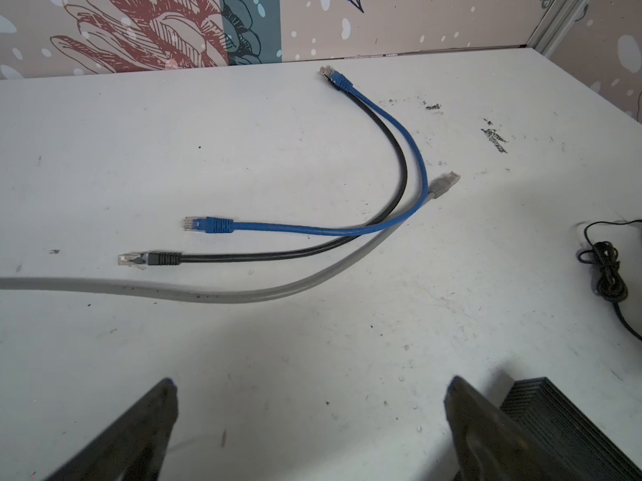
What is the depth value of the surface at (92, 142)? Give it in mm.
Around 276 mm.
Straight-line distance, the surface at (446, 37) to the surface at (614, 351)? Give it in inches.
Around 21 in.
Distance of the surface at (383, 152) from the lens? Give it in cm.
Around 33 cm.
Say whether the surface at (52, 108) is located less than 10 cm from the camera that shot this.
Nope.
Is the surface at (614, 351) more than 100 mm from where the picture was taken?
Yep.
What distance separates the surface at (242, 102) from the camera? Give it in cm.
Around 35 cm.
